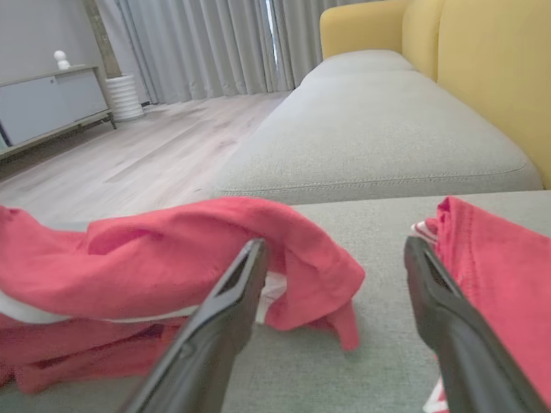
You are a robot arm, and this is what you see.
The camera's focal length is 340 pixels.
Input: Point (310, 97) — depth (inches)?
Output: 38.3 in
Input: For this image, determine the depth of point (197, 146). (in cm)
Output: 211.5 cm
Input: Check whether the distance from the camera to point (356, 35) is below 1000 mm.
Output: nope
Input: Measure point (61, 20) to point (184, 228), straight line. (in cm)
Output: 349.1 cm
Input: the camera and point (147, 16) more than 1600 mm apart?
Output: yep
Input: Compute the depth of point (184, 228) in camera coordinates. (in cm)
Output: 17.3 cm
